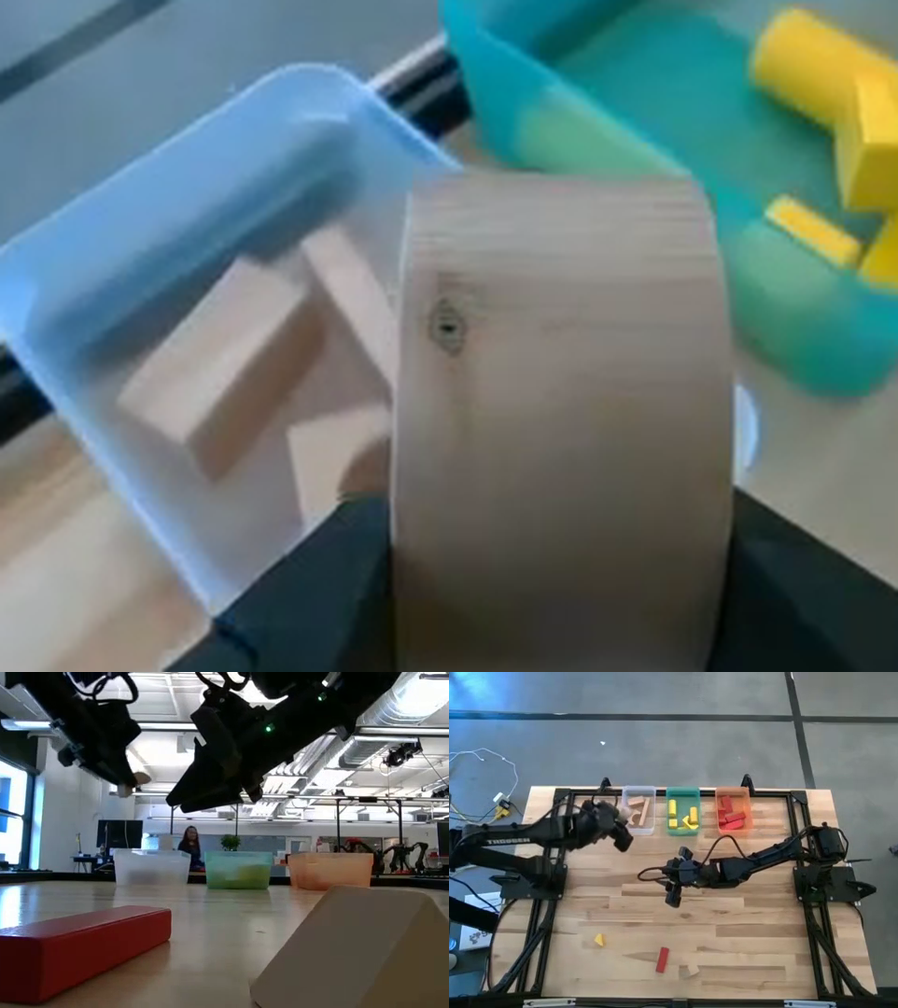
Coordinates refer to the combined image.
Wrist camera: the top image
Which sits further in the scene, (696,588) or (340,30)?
(340,30)

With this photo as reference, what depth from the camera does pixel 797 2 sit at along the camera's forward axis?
37.9 cm

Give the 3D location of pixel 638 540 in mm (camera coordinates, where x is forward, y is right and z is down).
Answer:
(90, 17, 18)

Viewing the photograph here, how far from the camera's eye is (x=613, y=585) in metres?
0.091

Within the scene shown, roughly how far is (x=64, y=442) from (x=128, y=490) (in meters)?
0.069

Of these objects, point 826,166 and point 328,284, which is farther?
point 826,166

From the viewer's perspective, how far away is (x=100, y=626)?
0.288m

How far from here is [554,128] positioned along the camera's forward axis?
32.2cm

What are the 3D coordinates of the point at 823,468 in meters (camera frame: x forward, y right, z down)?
(0.292, 0.106, 0.038)

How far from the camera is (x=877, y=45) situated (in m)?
0.362

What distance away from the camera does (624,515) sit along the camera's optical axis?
3.56 inches

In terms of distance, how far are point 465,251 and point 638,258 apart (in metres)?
0.017

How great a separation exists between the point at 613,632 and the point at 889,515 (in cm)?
21.7

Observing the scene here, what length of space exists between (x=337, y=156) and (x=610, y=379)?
259 mm

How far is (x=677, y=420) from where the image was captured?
92mm

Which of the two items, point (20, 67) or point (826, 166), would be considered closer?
point (826, 166)

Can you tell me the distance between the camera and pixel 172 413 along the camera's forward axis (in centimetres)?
29.2
